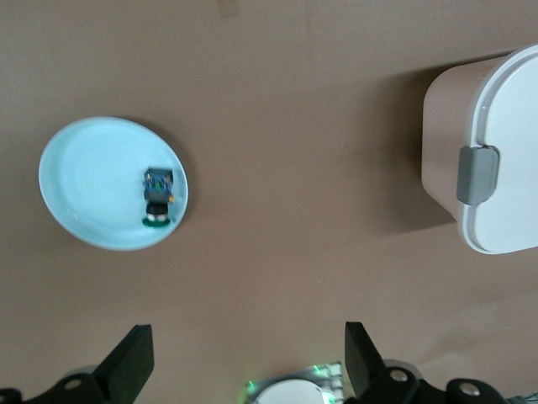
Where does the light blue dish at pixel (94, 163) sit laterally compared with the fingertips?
22.6 cm to the left, approximately.
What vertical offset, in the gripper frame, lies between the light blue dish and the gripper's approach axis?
Roughly 9.4 cm up.
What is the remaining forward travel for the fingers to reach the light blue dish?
Approx. 27.6 cm.
